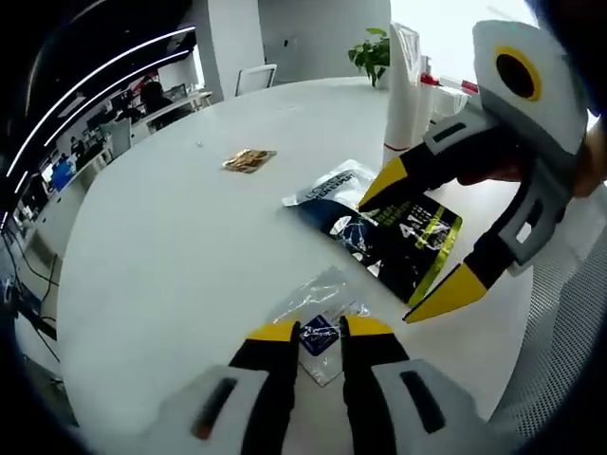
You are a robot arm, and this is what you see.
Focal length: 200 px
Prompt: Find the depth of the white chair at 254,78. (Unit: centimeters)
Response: 93 cm

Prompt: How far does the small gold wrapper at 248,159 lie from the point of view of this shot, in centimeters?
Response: 28 cm

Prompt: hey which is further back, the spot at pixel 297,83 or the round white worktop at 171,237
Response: the spot at pixel 297,83

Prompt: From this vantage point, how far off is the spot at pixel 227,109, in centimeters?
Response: 60 cm

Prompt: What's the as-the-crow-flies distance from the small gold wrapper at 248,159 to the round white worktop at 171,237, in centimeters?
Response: 16 cm

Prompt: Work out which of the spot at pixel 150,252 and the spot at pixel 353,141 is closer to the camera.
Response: the spot at pixel 150,252

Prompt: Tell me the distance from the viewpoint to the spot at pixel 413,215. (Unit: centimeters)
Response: 18 cm

